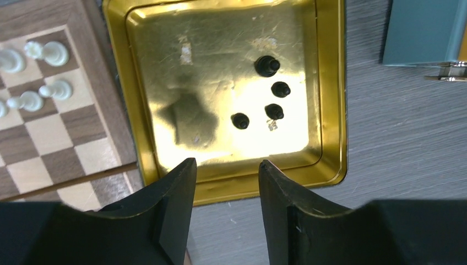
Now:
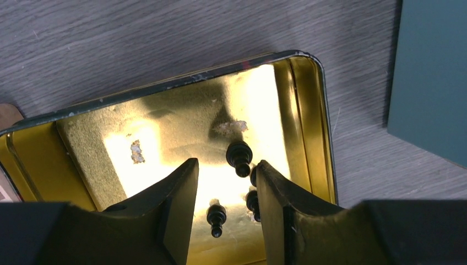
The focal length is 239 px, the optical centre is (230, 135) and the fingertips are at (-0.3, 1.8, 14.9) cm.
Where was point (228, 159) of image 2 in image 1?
[258, 68]
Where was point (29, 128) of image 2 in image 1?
[116, 3]
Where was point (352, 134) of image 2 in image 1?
[355, 65]
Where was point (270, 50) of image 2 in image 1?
out of view
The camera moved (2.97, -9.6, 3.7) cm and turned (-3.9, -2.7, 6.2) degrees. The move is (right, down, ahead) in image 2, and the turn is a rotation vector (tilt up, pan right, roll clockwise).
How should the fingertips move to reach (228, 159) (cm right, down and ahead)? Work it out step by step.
In image 1: (258, 68)
Lens distortion: small
Without the rotation = (258, 68) rotated by (3.9, 2.7, -6.2) degrees = (262, 46)
Shift in y = 46 − 159 = -113 px
Pixels from centre = 46 − 135 = -89 px
Depth = (focal length × move down − pixels from centre × move ahead) / shift = (239 × (-9.6) − (-89) × 3.7) / (-113) = (-2294.4 − (-329.3)) / (-113) = -1965.1 / (-113) = 17.4 cm
Right of the camera = (x − centre x) × depth / focal length = (228 − 230) × 17.4 / 239 = -0.1 cm
Down from the camera = (y − centre y) × depth / focal length = (159 − 135) × 17.4 / 239 = 1.7 cm
From the fingertips = (right, down, depth) − fingertips = (-0.1, 1.7, 17.4) − (-0.3, 1.8, 14.9) = (0.2, -0.1, 2.5) cm
Between the fingers? no
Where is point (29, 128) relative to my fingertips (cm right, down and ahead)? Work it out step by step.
In image 1: (116, 3)
Lens distortion: small
Without the rotation = (116, 3) rotated by (3.9, 2.7, -6.2) degrees = (111, -3)
Shift in y = -3 − 128 = -131 px
Pixels from centre = -3 − 135 = -138 px
Depth = (focal length × move down − pixels from centre × move ahead) / shift = (239 × (-9.6) − (-138) × 3.7) / (-131) = (-2294.4 − (-510.6)) / (-131) = -1783.8 / (-131) = 13.6 cm
Right of the camera ≈ -11.6 cm
Down from the camera ≈ -0.4 cm
From the fingertips = (right, down, depth) − fingertips = (-11.6, -0.4, 13.6) − (-0.3, 1.8, 14.9) = (-11.3, -2.2, -1.3) cm
Between the fingers? no
